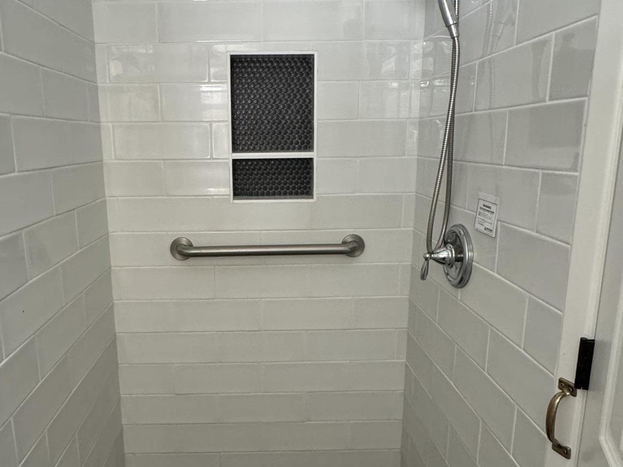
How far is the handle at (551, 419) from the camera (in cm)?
93.6
